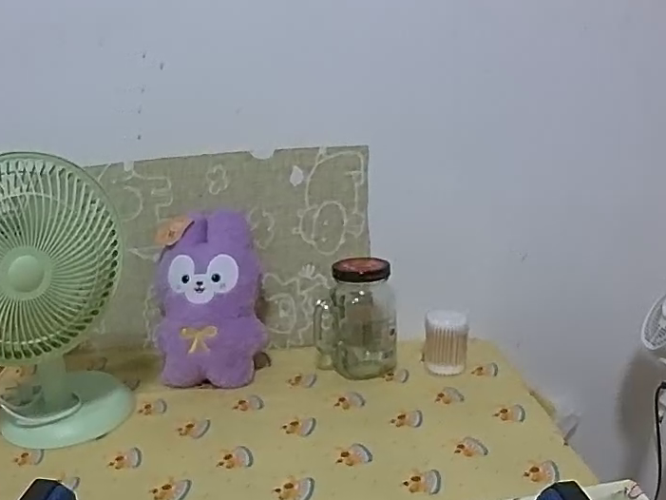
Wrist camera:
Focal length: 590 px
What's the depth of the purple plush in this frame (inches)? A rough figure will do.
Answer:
28 in.
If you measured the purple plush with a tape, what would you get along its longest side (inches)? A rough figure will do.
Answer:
9 in.
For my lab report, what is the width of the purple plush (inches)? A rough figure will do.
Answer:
5 in.
